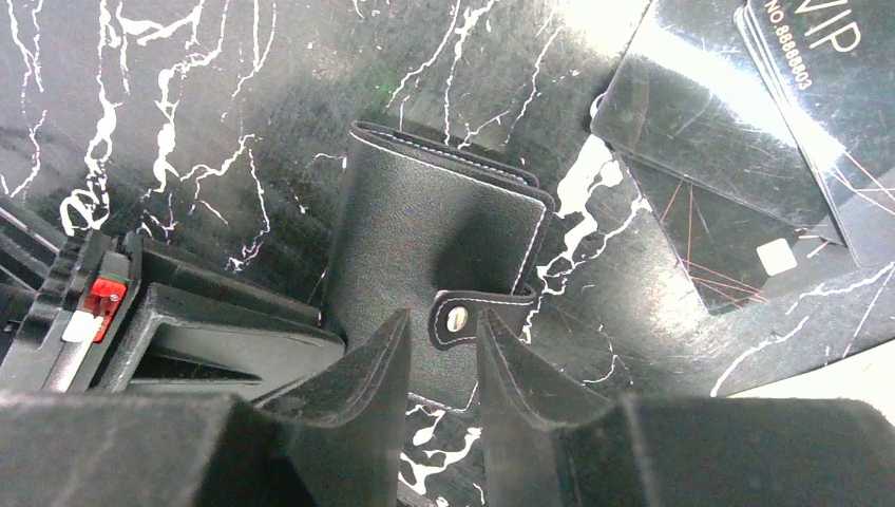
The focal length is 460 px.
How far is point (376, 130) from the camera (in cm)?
17.7
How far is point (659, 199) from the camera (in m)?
0.156
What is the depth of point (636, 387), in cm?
18.4
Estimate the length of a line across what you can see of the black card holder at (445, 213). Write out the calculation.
Physical size ~ 8.3 cm
Edge pixels: (331, 251), (531, 289)
Size in pixels = sqrt((531 - 331)**2 + (289 - 251)**2) = 204 px
